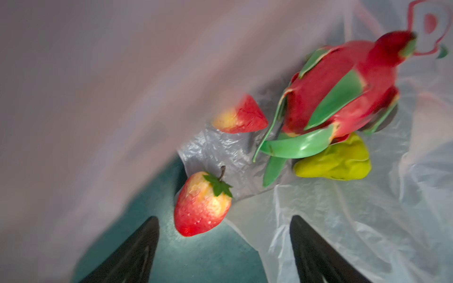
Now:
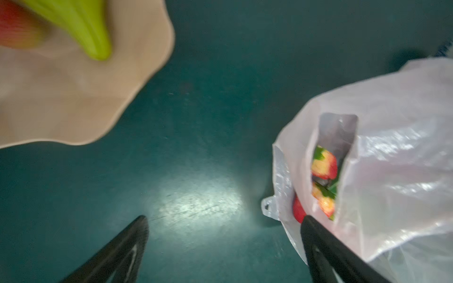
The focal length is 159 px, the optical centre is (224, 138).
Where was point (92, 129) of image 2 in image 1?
out of view
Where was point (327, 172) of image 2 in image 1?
[243, 121]
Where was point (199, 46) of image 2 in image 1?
out of view
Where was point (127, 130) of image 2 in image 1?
out of view
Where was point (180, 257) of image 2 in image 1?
out of view
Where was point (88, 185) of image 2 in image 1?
out of view
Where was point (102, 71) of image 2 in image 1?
out of view
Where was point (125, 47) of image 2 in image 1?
out of view
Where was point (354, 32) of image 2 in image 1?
out of view
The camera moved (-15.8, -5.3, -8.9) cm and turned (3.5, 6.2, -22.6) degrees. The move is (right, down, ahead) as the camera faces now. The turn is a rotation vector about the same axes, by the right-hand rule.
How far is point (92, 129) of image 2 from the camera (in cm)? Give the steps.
In image 1: out of view, so can't triangulate
Depth by eye ≈ 13.3 cm
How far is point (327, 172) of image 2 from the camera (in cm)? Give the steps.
In image 1: (243, 121)
Lens distortion: small
Without the rotation = (243, 121) rotated by (-3.5, -6.2, 22.6) degrees = (229, 136)
Parallax in x = 229 - 327 = -98 px
Pixels from centre = 229 - 224 = 5 px
Depth = (focal length · move right - pixels from centre · move ahead) / parallax = (159 · (-15.8) - 5 · (-8.9)) / (-98) = (-2512.2 - (-44.5)) / (-98) = -2467.7 / (-98) = 25.2 cm
